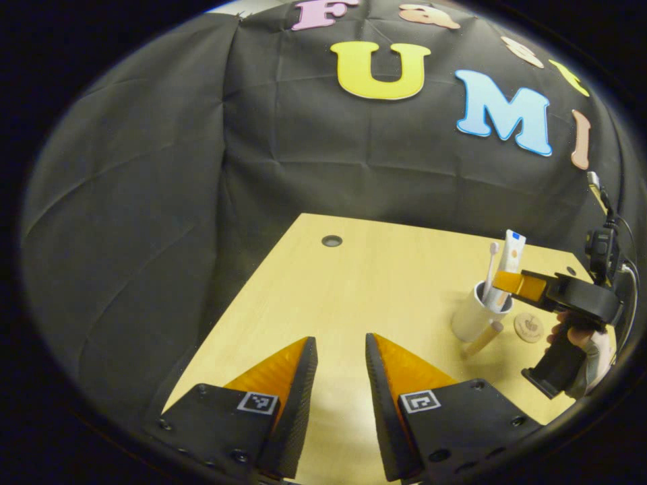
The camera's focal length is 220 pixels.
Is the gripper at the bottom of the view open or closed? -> It is open.
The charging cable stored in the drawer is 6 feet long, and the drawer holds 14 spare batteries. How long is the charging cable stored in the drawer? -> The charging cable is 6 feet long.
Which has more distance from the camera: the toothpaste at [511, 259] or the spot at pixel [302, 289]? -> The spot at pixel [302, 289].
Are the camera and the white cup at [474, 320] less than 7.2 inches apart? -> No.
So how far is the toothpaste at [511, 259] from the wooden desktop at [374, 283] in inches? -> About 12.3 inches.
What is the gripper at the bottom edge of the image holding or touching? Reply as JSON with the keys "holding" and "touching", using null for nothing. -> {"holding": null, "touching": null}
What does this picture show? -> A wide-angle view from a gripper over a light wooden table, where a second hand-held gripper is next to a white cup holding toiletries, with colorful letters on a black cloth backdrop.
